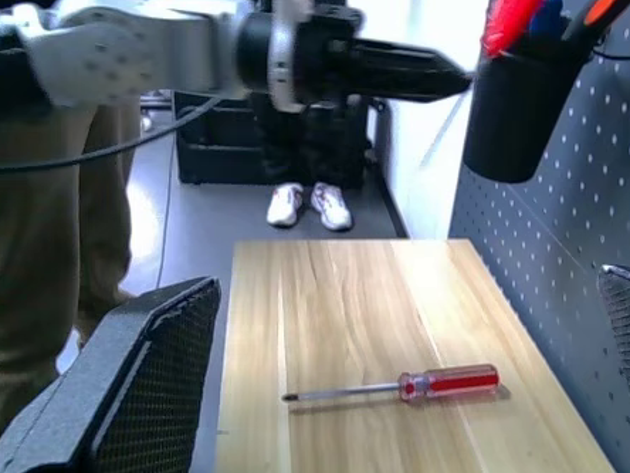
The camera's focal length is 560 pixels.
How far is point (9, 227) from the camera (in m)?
0.762
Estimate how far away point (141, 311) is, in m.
0.078
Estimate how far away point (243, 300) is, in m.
0.561
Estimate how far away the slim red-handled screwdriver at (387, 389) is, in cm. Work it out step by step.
Physical size ≈ 17.1 cm
Edge pixels: (287, 401), (497, 376)
Size in the image = √((497 − 287)² + (401 − 376)²) = 211 px
Distance from the camera = focal length × physical size ÷ size in the image = 560 × 17.1 ÷ 211 = 45.4 cm
